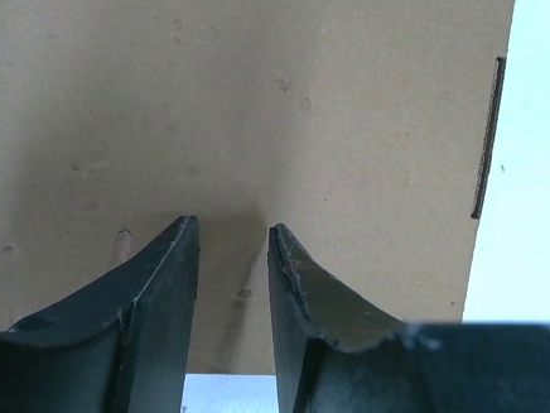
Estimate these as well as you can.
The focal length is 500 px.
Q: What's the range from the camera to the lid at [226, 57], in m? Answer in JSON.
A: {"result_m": 0.153}
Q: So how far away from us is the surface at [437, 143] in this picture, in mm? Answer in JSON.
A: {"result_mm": 185}
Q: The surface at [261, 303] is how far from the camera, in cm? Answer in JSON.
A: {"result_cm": 16.7}
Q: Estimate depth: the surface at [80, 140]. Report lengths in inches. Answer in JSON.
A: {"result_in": 5.4}
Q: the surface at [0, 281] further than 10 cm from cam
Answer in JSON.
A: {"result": true}
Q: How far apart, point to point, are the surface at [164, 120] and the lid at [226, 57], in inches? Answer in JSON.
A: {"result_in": 1.1}
